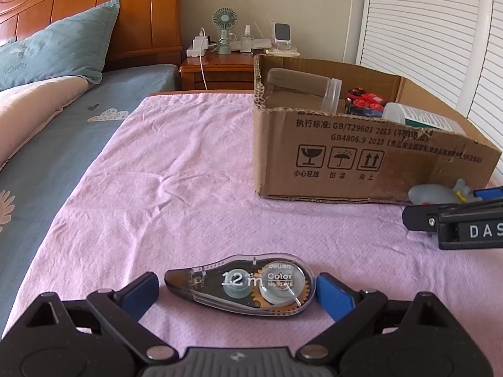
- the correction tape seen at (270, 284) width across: 3 centimeters
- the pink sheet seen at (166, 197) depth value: 21 centimeters
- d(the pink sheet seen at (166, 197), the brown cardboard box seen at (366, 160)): 16 centimeters
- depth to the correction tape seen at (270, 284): 13 centimeters
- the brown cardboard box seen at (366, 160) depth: 18 centimeters
